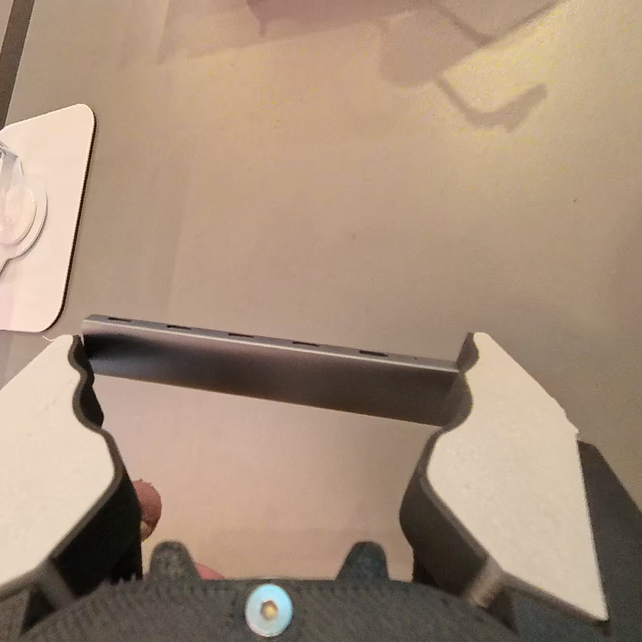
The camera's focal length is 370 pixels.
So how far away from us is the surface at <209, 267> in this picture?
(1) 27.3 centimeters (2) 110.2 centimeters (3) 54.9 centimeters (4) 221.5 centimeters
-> 1
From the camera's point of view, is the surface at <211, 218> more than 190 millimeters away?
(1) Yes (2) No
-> 1
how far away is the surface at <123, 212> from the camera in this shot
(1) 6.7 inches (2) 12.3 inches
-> 2
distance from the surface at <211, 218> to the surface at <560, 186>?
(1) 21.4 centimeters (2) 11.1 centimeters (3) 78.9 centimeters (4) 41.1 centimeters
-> 1
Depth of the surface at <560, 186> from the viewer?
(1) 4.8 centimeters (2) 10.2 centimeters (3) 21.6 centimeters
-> 3
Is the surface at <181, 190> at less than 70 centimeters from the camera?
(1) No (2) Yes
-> 2
